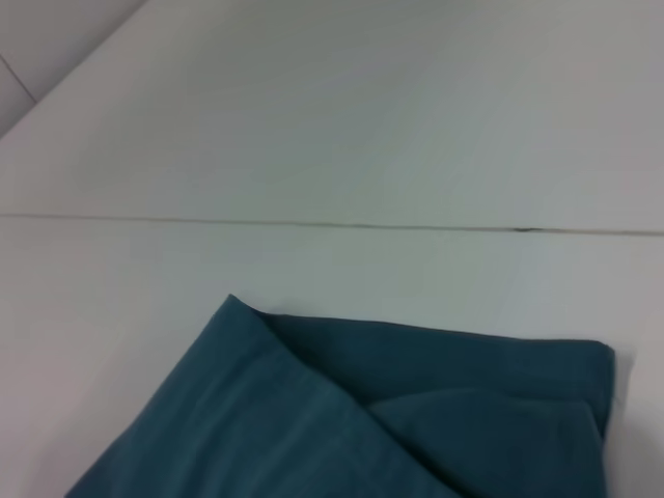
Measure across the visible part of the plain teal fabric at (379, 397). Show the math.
Physical span: about 21.8 cm
Endpoints: (154, 397), (610, 397)
Span in the image = 610 - 154 = 456 px
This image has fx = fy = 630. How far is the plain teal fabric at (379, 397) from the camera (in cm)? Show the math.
Distance from the camera = focal length * physical span / span in the image = 630 * 21.8 / 456 = 30.1 cm
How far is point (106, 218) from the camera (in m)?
0.556
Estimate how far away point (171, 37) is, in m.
0.828
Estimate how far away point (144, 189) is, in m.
0.567
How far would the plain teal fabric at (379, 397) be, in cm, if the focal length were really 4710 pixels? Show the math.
Distance from the camera = focal length * physical span / span in the image = 4710 * 21.8 / 456 = 225.2 cm
